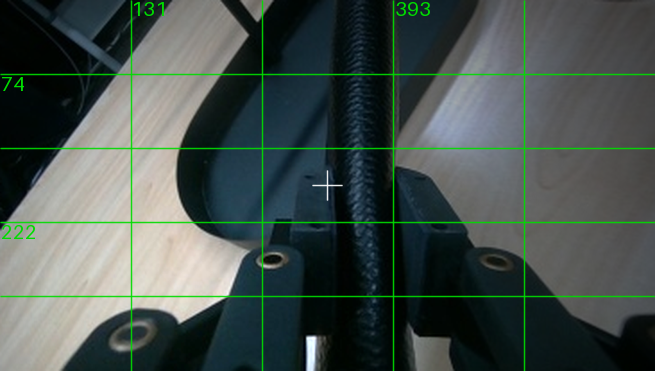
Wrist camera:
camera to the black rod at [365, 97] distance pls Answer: 4.5 inches
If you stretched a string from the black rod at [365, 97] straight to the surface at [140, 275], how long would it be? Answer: 10.6 inches
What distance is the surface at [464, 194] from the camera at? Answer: 8.9 inches
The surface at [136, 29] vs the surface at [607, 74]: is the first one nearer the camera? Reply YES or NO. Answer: NO
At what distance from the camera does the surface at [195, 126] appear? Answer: 12.0 inches
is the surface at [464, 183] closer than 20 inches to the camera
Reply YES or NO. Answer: YES
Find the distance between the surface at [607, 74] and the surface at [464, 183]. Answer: 3.9 inches
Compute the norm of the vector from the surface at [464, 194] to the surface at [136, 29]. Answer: 68.3 inches
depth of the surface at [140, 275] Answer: 12.1 inches
